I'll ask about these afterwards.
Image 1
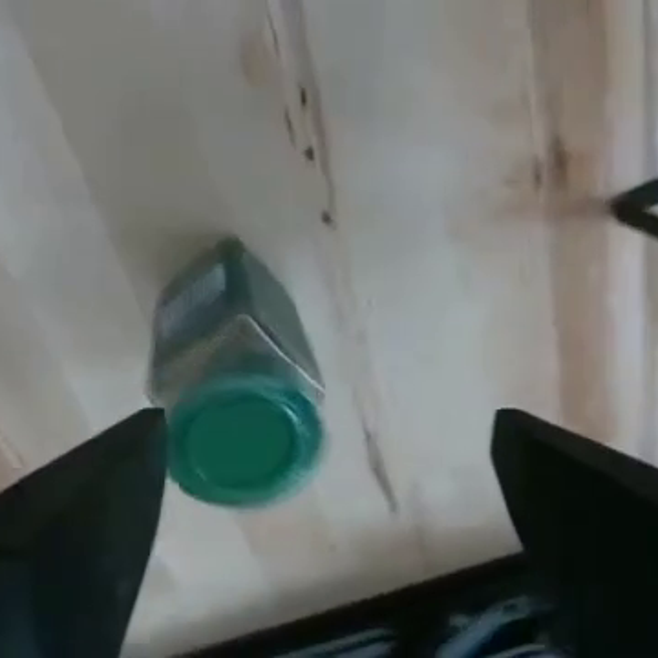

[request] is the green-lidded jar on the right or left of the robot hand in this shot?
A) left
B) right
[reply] A) left
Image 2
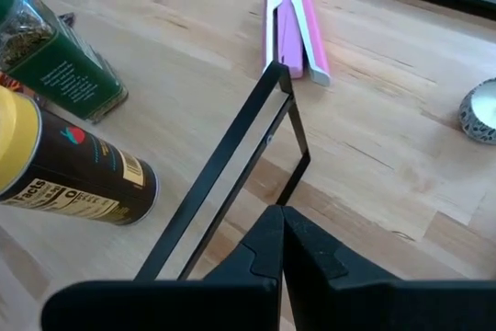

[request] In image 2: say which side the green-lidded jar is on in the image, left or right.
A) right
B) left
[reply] B) left
